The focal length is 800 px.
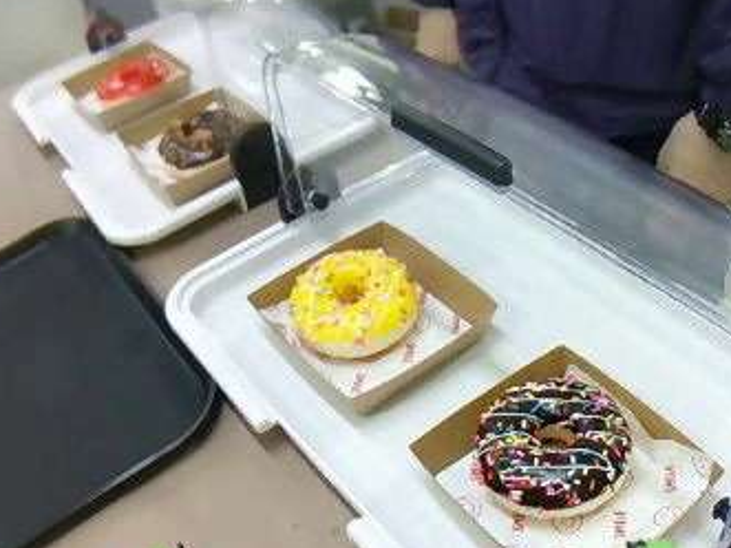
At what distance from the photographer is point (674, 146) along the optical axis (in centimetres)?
76.1

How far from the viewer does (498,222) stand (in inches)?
26.23

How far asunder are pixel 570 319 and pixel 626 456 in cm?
15.5

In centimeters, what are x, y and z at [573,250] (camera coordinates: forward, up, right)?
(62.1, 1.9, 16.5)

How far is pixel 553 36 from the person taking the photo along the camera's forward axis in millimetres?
745

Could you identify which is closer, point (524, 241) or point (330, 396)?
point (330, 396)

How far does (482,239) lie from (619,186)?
262 mm

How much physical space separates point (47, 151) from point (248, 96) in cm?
27.9

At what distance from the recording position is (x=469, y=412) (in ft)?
1.58

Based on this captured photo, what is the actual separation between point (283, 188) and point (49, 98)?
514 mm

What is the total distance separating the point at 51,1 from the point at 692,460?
3408mm

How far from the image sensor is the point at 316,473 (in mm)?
505

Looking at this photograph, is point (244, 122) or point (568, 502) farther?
point (244, 122)

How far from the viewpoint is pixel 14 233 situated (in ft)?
2.53

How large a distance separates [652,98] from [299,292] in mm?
420

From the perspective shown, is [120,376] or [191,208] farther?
[191,208]

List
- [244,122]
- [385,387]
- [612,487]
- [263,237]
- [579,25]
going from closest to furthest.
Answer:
[612,487]
[385,387]
[263,237]
[579,25]
[244,122]

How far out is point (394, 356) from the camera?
562 millimetres

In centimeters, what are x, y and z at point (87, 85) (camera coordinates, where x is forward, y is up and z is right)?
(97.8, 24.4, -36.4)

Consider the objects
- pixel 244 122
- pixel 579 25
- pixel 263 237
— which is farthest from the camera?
pixel 244 122

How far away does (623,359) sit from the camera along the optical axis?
0.53 m

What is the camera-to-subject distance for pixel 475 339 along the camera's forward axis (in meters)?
0.55

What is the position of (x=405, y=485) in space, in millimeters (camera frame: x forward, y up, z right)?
(482, -130, 23)
